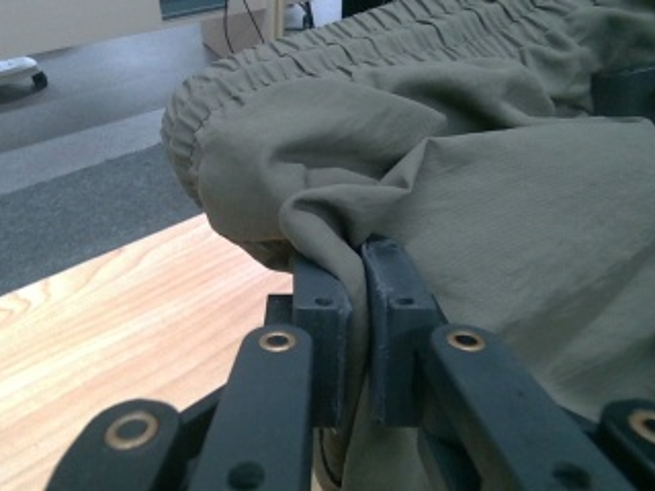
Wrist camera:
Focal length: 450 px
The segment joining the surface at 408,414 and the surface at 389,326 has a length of 16 mm.
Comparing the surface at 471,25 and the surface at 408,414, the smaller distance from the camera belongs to the surface at 408,414.
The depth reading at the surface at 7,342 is 277 mm.
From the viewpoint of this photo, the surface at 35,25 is 1073 mm away.
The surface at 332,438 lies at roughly 87 mm from the camera.
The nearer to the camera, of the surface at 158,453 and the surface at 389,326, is the surface at 158,453.
